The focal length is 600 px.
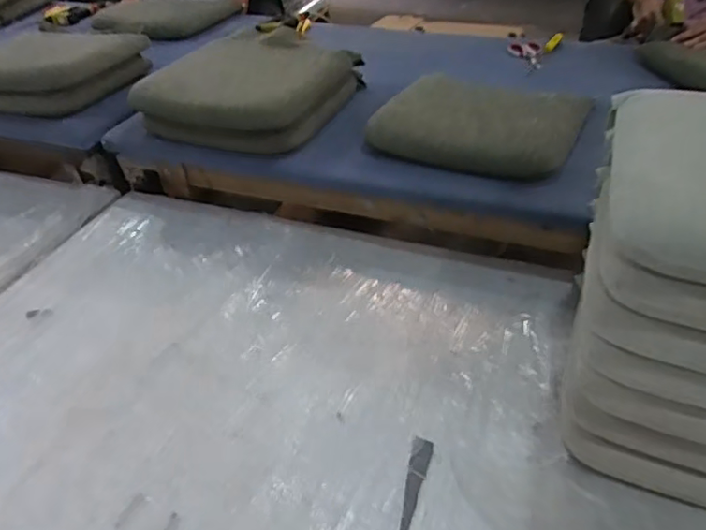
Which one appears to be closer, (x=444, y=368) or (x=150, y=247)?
(x=444, y=368)

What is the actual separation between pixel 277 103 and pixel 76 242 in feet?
1.871

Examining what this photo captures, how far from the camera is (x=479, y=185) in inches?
52.02

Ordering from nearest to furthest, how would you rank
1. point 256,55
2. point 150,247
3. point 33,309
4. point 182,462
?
point 182,462, point 33,309, point 150,247, point 256,55

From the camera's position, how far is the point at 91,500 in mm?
891

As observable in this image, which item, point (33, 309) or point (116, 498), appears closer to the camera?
point (116, 498)

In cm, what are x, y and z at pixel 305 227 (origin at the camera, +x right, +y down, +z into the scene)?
(-11.0, -8.9, 141.0)

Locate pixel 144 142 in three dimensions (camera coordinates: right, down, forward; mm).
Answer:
(-537, -315, 1556)

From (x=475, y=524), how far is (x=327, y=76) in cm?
105.6

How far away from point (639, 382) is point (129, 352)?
33.66 inches

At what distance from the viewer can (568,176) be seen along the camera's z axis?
1.218 metres

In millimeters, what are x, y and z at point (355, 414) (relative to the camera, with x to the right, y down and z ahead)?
(4, 244, 987)

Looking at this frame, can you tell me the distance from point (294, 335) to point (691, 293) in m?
0.687

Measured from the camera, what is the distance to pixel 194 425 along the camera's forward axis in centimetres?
99.0

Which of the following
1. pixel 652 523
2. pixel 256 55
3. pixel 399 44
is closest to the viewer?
pixel 652 523

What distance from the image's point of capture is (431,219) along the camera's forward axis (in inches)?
53.39

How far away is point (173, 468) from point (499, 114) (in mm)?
981

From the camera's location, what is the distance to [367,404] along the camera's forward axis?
1002mm

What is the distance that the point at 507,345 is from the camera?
1.079m

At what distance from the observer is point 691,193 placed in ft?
2.087

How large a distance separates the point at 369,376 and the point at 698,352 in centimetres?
51.8

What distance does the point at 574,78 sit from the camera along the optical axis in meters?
1.589
